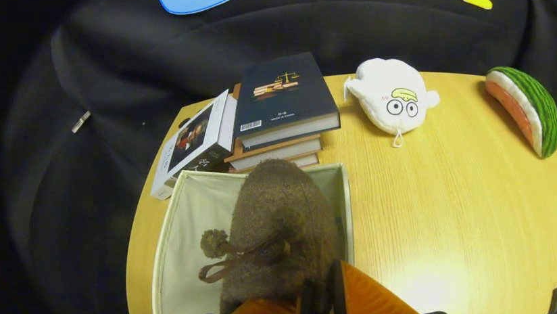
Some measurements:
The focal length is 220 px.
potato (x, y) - Not visible
nearer item, the open storage box seen at 185,243 vs the point at 280,183 - The point at 280,183
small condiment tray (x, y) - Not in frame
the boxed book seen at 195,141 observed depth - 41.6 cm
wooden counter (x, y) - 462,216
